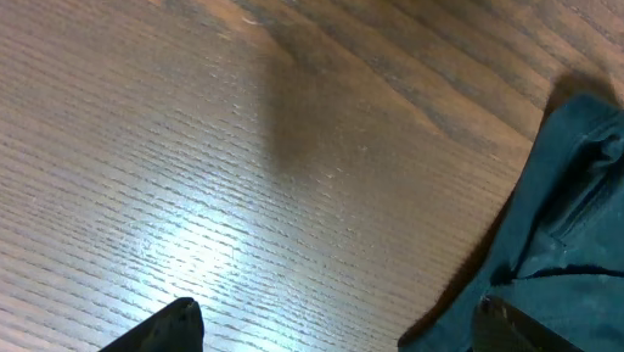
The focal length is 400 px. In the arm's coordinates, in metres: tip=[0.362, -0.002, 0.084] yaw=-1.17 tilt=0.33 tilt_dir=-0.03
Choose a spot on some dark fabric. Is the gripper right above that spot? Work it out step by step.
Dark fabric: pixel (605, 263)
Spot straight below the gripper: (308, 218)
Offset right in the picture: about 0.160 m
Offset up in the picture: about -0.030 m
Picture right, in the arm's axes = (cos(yaw), sin(yaw)) = (cos(-1.17), sin(-1.17)) = (0.390, -0.921)
Picture up, in the arm's axes = (-sin(yaw), cos(yaw)) = (0.921, 0.390)
Move = offset right * picture right + offset up * picture up = 0.160 * (0.390, -0.921) + (-0.030) * (0.921, 0.390) = (0.035, -0.159) m
New position = tip + move = (0.362, -0.002) + (0.035, -0.159) = (0.397, -0.161) m
Distance to move = sqrt(0.035^2 + (-0.159)^2) = 0.163 m
Lined up (within 0.02 m)? 0.163 >= 0.02, so no
